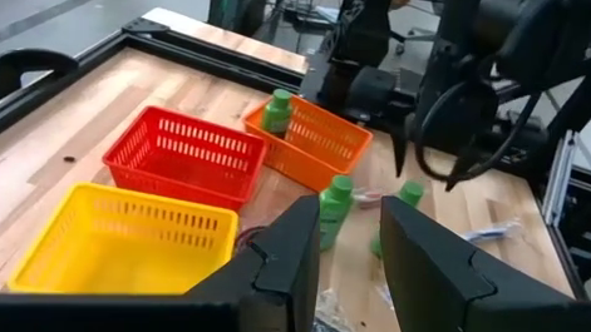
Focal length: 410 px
Which border of the frame, left or right, lies furthest from the yellow basket @ (127, 241)?
=> right
Sorting detections by x descending, would the yellow basket @ (127, 241) come before or after an object sitting exactly at the image centre?
=> after
